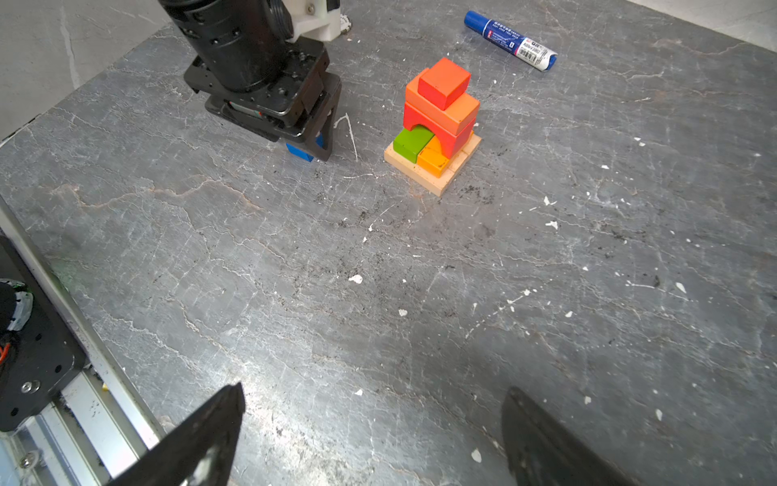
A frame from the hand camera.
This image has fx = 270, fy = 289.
Q: Not the length, the width: how wide is the orange block at 443,83?
1) 0.033 m
2) 0.015 m
A: 1
Q: What is the depth value of the orange block at 443,83?
1) 0.222 m
2) 0.136 m
3) 0.363 m
4) 0.084 m
A: 1
Q: What is the true 3D distance from the orange block at 443,83 to the blue marker pen at 530,51?
1) 0.357 m
2) 0.058 m
3) 0.106 m
4) 0.195 m
A: 4
